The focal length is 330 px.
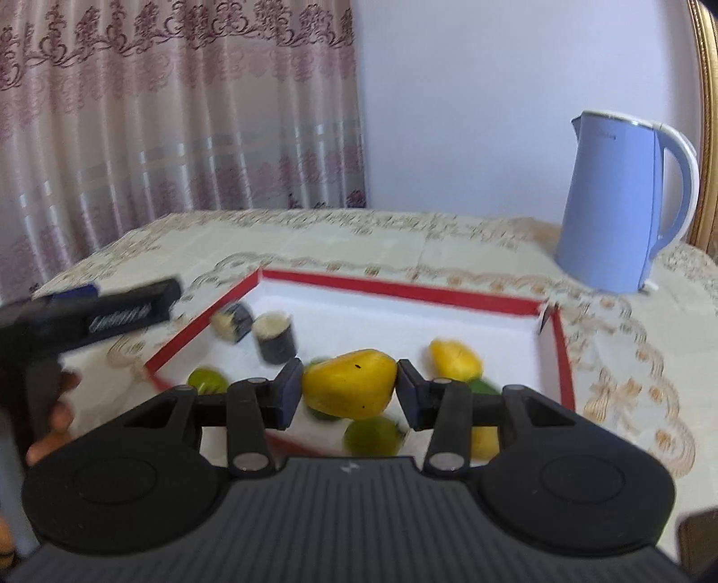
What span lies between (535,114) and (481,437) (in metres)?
1.01

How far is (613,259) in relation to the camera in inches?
12.80

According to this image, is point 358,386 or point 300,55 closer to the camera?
point 358,386

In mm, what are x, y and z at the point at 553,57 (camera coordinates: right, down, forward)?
(596, -663, 669)

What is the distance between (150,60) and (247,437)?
3.538ft

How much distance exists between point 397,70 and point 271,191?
648 mm

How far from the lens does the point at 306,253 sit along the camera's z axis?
0.49 metres

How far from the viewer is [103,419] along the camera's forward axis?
21.3cm

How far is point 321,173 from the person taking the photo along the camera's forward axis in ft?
4.14

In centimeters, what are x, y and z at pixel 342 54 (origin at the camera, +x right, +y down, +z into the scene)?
(-2.6, -92.3, 111.3)

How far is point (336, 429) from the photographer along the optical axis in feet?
0.70

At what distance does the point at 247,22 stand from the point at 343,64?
463 millimetres

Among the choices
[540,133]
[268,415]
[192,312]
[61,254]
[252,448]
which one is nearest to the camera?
[252,448]

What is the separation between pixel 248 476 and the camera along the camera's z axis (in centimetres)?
5.3

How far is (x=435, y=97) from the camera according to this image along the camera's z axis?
3.293ft

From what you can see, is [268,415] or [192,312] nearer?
[268,415]

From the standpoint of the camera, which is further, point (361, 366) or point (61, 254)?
point (61, 254)

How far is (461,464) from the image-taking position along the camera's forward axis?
0.181ft

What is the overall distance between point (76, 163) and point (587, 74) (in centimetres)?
142.8

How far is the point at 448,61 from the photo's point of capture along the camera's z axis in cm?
90.5

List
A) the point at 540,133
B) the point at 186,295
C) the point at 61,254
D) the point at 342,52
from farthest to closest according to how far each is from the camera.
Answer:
the point at 342,52, the point at 540,133, the point at 61,254, the point at 186,295

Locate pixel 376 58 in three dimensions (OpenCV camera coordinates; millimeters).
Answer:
(105, -866, 1073)

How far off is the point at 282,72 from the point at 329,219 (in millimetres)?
760
